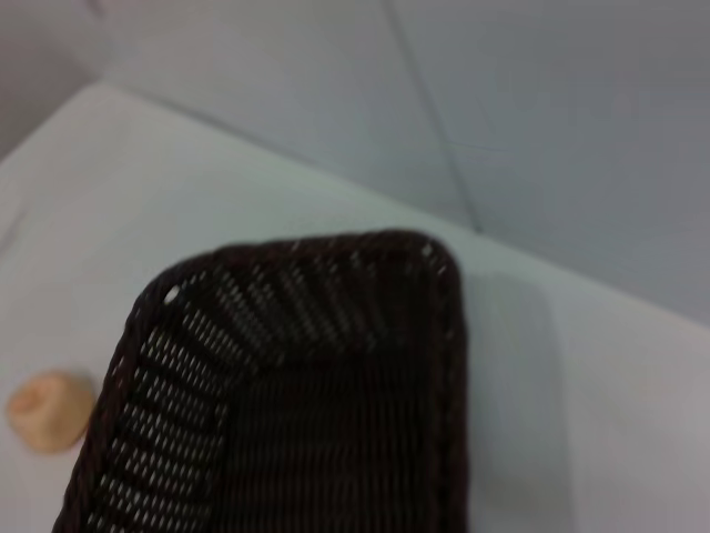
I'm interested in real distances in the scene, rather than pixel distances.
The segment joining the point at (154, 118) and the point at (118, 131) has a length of 45mm.
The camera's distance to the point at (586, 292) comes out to 414mm.
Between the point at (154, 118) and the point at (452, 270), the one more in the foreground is the point at (452, 270).
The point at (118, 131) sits 730mm from the camera.
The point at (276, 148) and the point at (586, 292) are 312mm apart.
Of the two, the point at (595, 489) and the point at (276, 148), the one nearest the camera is the point at (595, 489).
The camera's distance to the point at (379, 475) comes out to 389mm.
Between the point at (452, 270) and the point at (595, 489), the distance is 133mm.
